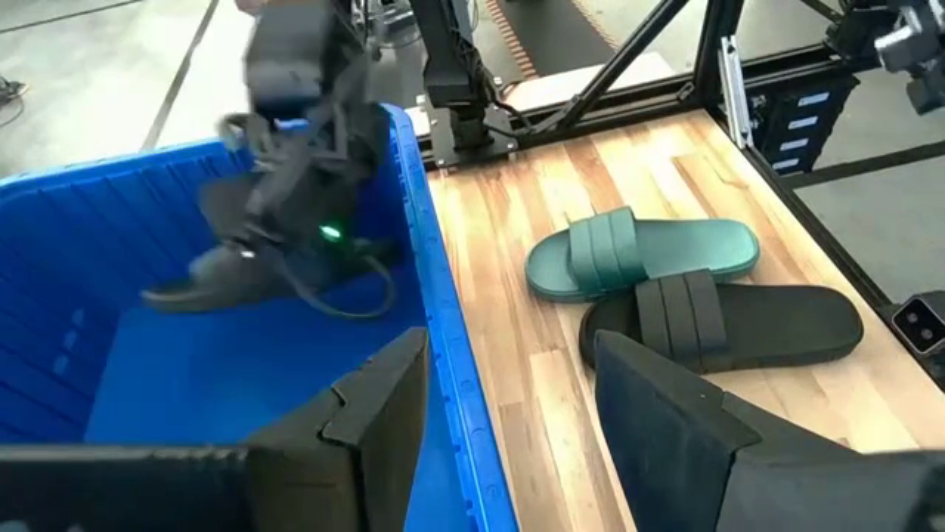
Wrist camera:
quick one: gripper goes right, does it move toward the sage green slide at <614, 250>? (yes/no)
yes
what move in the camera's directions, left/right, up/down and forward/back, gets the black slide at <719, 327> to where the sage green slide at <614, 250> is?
left: 7.9 centimeters, up: 7.5 centimeters and forward: 6.8 centimeters
